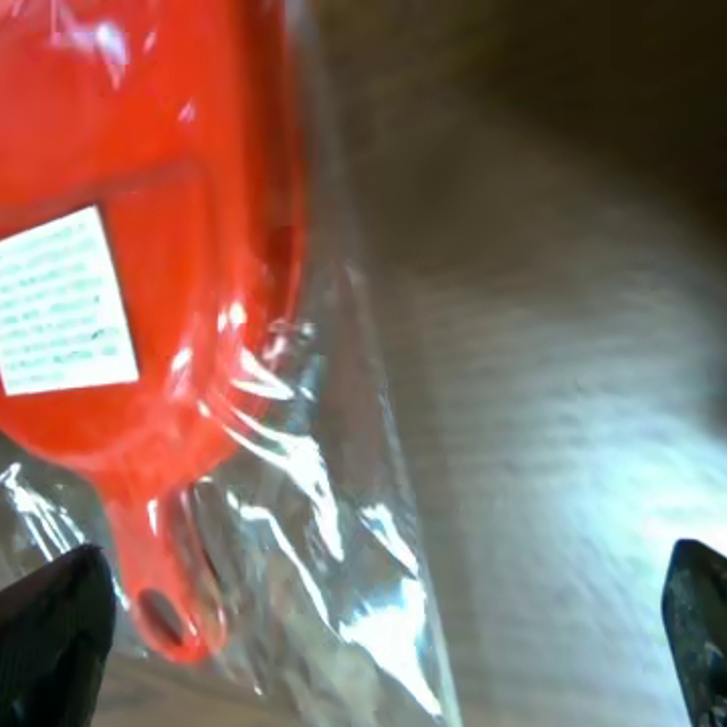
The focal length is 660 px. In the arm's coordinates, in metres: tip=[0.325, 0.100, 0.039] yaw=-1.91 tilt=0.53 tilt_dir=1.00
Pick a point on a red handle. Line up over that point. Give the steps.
Red handle: at (162, 584)
Where the gripper would land: (503, 459)
Error right in the image ≈ -0.109 m
Error up in the image ≈ -0.071 m
Image right, in the arm's axes = (cos(yaw), sin(yaw)) = (cos(-1.91), sin(-1.91)) = (-0.333, -0.943)
Image up, in the arm's axes = (-sin(yaw), cos(yaw)) = (0.943, -0.333)
Move = error right × image right + error up × image up = -0.109 × (-0.333, -0.943) + (-0.071) × (0.943, -0.333) = (-0.031, 0.126) m
Goal = tip + move = (0.325, 0.100) + (-0.031, 0.126) = (0.294, 0.226) m
Length of the move = √((-0.031)² + 0.126²) = 0.130 m
Already lined up (within 0.02 m)? 0.130 ≥ 0.02, so no
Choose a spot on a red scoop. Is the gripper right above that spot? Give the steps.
Red scoop: at (49, 110)
Where the gripper would land: (503, 459)
Error right in the image ≈ -0.107 m
Error up in the image ≈ 0.071 m
Image right, in the arm's axes = (cos(yaw), sin(yaw)) = (cos(-1.91), sin(-1.91)) = (-0.333, -0.943)
Image up, in the arm's axes = (-sin(yaw), cos(yaw)) = (0.943, -0.333)
Move = error right × image right + error up × image up = -0.107 × (-0.333, -0.943) + 0.071 × (0.943, -0.333) = (0.103, 0.077) m
Goal = tip + move = (0.325, 0.100) + (0.103, 0.077) = (0.428, 0.177) m
Length of the move = √(0.103² + 0.077²) = 0.129 m
Lined up (within 0.02 m)? 0.129 ≥ 0.02, so no
